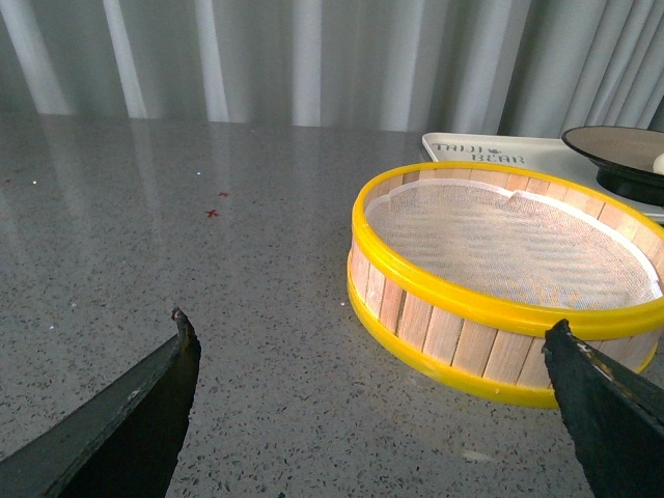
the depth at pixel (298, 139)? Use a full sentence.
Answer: Relative to the camera, pixel (298, 139) sits at a depth of 66.3 cm.
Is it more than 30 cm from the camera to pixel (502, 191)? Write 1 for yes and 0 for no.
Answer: 1
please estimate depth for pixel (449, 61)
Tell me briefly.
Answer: The photo places pixel (449, 61) at a depth of 66.2 cm.
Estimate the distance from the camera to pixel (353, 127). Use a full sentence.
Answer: In this image, the depth of pixel (353, 127) is roughly 72.4 cm.
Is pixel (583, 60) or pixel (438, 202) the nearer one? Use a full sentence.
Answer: Between pixel (583, 60) and pixel (438, 202), the one closer to the camera is pixel (438, 202).
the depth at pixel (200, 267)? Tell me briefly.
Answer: Pixel (200, 267) appears at a camera distance of 33.6 cm.
